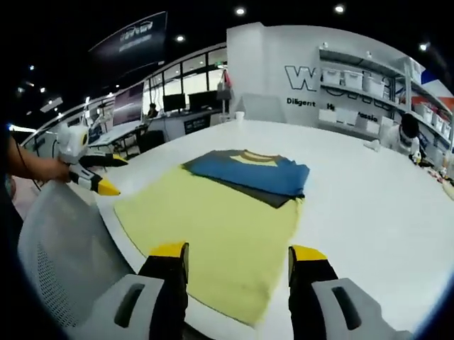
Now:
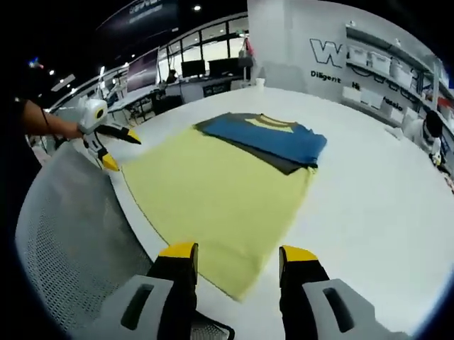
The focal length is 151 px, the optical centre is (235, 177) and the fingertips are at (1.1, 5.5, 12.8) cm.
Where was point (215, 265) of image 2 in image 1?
[225, 299]
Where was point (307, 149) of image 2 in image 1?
[292, 181]
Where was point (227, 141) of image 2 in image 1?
[216, 180]
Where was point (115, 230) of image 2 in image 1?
[108, 270]
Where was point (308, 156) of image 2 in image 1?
[294, 188]
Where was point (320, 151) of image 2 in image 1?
[305, 181]
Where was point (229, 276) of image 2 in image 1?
[241, 306]
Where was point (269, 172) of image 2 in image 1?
[260, 207]
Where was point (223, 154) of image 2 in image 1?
[213, 193]
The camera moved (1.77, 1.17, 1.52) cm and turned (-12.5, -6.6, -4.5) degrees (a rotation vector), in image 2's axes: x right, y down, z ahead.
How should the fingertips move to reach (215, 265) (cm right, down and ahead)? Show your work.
In image 1: (225, 299)
Lens distortion: too large to triangulate
Depth ≈ 14.6 cm
Right of the camera ≈ -2.2 cm
Down from the camera ≈ 9.9 cm
Offset = (right, down, depth) - fingertips = (-2.2, 9.9, 14.6) - (1.1, 5.5, 12.8) = (-3.3, 4.4, 1.8) cm
Between the fingers? no
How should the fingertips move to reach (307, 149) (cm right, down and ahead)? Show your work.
In image 1: (292, 181)
Lens distortion: small
With the camera's turn undone = (292, 181) rotated by (12.5, 6.6, 4.5) degrees = (315, 153)
Parallax in x = 315 - 307 = 8 px, too small to triangulate
Depth ≈ 29.3 cm
Right of the camera ≈ 15.4 cm
Down from the camera ≈ -5.9 cm
Offset = (right, down, depth) - fingertips = (15.4, -5.9, 29.3) - (1.1, 5.5, 12.8) = (14.3, -11.4, 16.5) cm
Between the fingers? no
